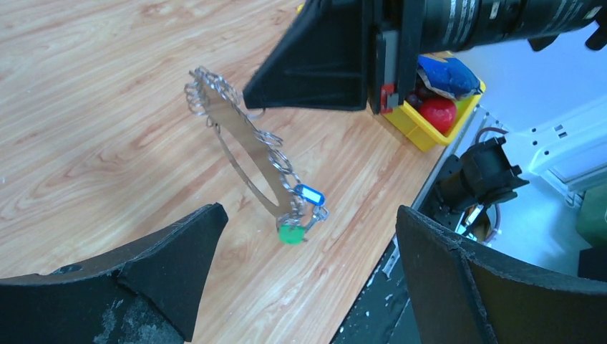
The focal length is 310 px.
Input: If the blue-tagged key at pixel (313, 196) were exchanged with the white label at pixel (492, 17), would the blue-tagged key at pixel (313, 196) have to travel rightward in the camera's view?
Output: yes
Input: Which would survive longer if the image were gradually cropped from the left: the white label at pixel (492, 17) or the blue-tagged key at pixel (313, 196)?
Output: the white label
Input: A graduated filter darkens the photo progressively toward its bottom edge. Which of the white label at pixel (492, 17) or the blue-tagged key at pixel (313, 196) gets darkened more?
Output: the blue-tagged key
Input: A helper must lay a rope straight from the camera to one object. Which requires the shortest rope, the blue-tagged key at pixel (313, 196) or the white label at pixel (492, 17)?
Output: the white label
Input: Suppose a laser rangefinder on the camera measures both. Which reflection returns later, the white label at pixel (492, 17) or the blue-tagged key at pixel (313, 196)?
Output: the blue-tagged key
